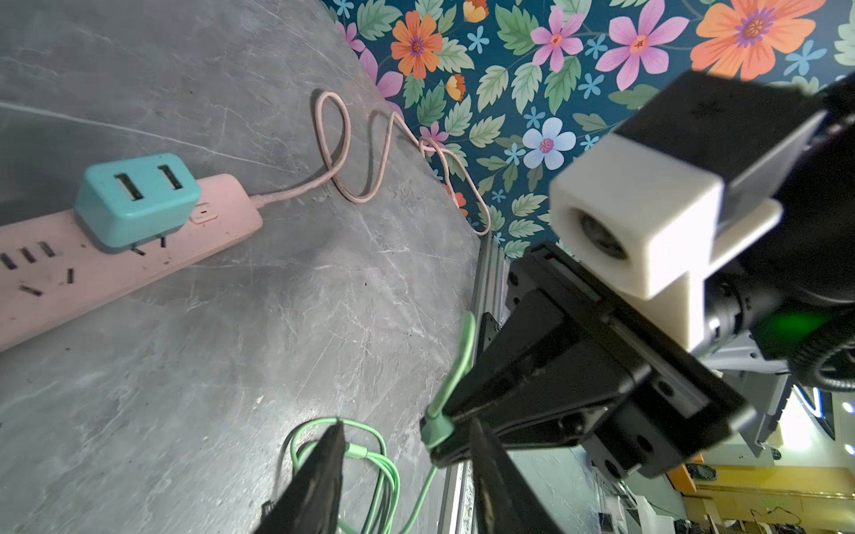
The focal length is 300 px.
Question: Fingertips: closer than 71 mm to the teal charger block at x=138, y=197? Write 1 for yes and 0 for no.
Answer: 0

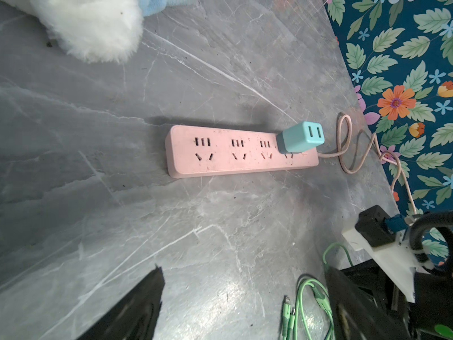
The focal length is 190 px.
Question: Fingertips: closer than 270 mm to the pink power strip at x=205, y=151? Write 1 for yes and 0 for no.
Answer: 1

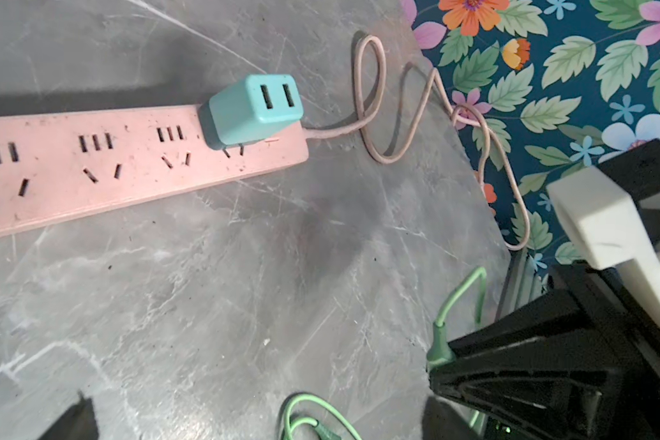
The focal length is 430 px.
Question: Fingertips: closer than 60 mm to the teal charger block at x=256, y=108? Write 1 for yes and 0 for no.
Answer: 0

